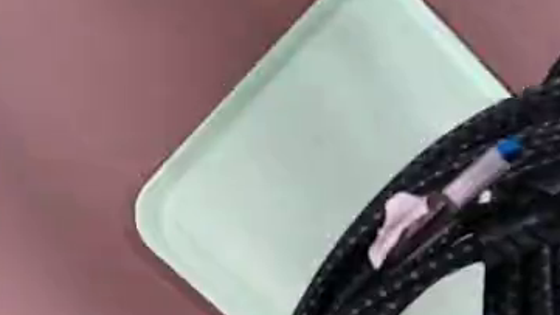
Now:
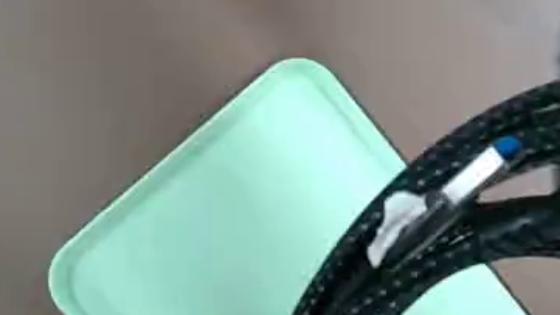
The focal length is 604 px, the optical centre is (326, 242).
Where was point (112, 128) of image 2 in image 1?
[184, 59]
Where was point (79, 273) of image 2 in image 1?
[165, 210]
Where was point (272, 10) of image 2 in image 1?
out of view
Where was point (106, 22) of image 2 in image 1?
out of view
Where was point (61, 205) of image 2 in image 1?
[141, 142]
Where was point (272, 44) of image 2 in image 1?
out of view
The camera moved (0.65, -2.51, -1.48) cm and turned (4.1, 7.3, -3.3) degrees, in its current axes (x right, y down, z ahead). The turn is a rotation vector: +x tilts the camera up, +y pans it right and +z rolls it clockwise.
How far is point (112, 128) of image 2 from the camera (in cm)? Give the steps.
Match in image 1: (184, 59)
Lens distortion: small
Without the rotation = (184, 59) rotated by (-4.1, -7.3, 3.3) degrees = (113, 89)
Disparity in y = 89 - 128 = -39 px
Pixels from centre = 89 - 242 = -153 px
Depth = (focal length × move down - pixels from centre × move ahead) / disparity = (604 × (-2.51) - (-153) × (-1.48)) / (-39) = (-1516.04 - 226.44) / (-39) = -1742.48 / (-39) = 44.7 cm
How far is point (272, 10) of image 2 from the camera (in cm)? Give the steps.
Match in image 1: out of view, so can't triangulate
Depth by eye ≈ 45.6 cm
